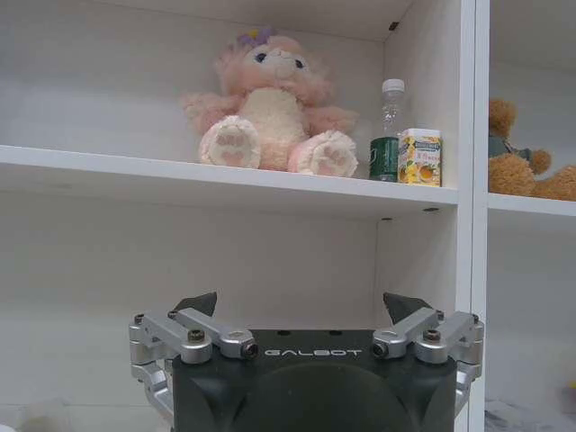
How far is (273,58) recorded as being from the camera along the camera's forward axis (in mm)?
505

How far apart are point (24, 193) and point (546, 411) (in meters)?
0.974

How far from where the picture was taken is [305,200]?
0.444 metres

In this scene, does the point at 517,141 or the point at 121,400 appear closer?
the point at 121,400

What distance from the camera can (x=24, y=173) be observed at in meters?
0.390

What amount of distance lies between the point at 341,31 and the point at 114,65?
405 millimetres

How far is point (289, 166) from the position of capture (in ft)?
1.489

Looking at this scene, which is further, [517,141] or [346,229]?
[517,141]

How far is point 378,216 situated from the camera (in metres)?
0.553

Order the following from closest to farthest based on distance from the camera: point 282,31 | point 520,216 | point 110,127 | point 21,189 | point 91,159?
point 91,159
point 520,216
point 21,189
point 110,127
point 282,31

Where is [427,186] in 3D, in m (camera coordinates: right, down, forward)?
(0.162, -0.036, 0.397)

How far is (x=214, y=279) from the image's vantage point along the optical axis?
587 mm

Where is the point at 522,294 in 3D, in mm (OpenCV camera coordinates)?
(450, 143, 661)

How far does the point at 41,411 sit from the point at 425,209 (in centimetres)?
59.7

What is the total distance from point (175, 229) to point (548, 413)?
28.02 inches

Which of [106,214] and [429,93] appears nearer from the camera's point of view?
[429,93]

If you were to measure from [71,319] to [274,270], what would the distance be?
1.090 feet

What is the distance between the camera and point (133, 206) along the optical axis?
22.82 inches

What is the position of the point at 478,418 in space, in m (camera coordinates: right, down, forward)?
(0.212, 0.218, 0.382)

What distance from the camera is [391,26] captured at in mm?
621

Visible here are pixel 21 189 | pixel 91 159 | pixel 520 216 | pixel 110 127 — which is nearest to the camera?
pixel 91 159

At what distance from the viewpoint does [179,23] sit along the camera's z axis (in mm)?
618

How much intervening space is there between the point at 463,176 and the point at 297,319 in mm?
346
